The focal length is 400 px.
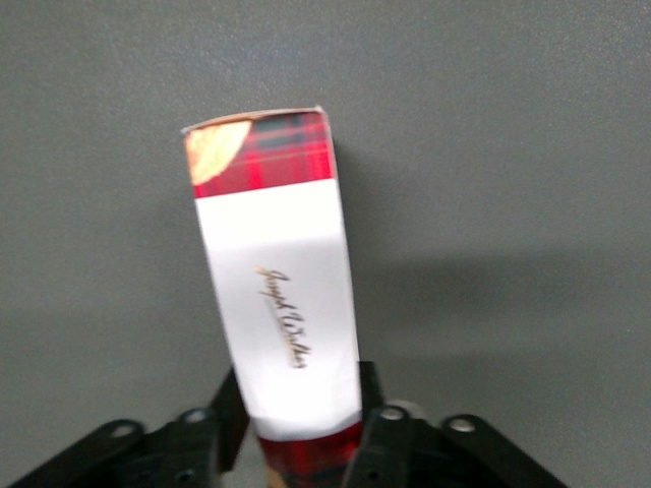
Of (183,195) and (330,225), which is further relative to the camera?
(183,195)

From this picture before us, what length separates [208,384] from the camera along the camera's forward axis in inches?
7.79

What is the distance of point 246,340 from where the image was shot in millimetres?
118

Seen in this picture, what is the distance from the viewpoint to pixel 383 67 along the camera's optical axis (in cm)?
16.5

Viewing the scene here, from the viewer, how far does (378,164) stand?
0.173 meters

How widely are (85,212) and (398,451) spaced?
0.168 meters

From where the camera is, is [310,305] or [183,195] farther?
[183,195]

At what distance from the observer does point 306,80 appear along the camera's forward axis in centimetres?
16.7

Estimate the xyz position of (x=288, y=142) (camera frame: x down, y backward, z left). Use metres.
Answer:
(-0.028, -0.104, 0.011)

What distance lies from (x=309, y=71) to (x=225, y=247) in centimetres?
9.5

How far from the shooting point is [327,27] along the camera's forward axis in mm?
163

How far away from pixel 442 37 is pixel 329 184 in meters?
0.100

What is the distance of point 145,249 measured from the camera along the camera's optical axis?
184 mm

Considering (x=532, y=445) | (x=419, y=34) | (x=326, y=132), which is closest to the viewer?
(x=326, y=132)

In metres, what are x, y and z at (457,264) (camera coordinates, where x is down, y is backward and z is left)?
(0.007, -0.181, -0.059)

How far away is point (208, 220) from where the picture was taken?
109mm

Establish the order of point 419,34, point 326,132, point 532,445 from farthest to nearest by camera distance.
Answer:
point 532,445 → point 419,34 → point 326,132

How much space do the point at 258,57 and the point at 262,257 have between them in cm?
10.1

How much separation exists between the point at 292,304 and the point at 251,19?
0.407 ft

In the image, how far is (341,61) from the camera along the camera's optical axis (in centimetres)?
16.5

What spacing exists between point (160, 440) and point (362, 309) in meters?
0.103

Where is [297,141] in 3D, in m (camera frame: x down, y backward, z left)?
(-0.028, -0.104, 0.008)

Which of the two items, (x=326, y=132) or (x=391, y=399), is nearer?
(x=326, y=132)
